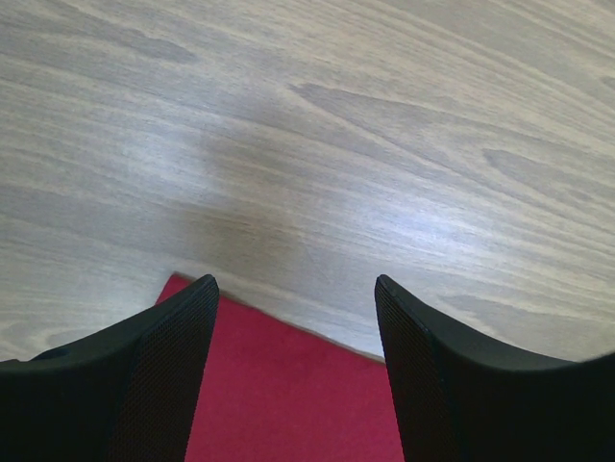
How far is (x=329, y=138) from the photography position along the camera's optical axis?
209 mm

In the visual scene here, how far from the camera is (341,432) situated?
0.797 ft

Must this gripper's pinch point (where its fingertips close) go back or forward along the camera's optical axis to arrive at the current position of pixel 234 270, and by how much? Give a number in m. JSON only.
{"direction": "forward", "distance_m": 0.063}

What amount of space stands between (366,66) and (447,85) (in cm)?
5.0

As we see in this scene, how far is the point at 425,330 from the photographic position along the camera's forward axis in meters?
0.088

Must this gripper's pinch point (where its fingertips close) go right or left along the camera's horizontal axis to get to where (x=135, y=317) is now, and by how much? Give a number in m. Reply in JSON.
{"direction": "left", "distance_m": 0.040}

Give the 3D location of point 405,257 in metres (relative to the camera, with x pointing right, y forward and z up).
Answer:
(0.059, 0.231, -0.013)

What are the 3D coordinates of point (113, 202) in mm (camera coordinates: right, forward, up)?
(-102, 194, 17)

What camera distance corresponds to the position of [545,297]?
0.256 m

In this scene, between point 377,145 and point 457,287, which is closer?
point 377,145

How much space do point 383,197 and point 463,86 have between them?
0.262 ft

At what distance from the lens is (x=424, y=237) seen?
23.0 cm

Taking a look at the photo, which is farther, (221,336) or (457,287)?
(457,287)

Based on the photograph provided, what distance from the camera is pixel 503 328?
0.831 feet

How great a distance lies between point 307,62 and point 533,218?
0.568 ft

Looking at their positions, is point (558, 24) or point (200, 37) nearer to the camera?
point (200, 37)

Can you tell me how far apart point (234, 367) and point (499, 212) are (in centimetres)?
18.9

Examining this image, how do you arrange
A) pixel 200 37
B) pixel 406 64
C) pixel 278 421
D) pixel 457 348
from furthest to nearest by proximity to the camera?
pixel 278 421 → pixel 406 64 → pixel 200 37 → pixel 457 348

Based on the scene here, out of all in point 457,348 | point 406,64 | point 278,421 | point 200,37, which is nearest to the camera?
point 457,348

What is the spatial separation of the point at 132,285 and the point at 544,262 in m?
0.258

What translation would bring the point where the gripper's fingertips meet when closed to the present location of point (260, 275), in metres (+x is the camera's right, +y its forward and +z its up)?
(-0.022, 0.067, -0.004)

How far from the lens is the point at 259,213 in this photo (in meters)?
0.209

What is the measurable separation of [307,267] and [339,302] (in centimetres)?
3.0

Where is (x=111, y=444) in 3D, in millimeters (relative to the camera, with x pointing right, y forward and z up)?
(-38, 72, -40)

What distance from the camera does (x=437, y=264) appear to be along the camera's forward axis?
9.27 inches

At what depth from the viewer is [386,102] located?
0.211m

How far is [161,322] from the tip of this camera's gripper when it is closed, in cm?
6.2
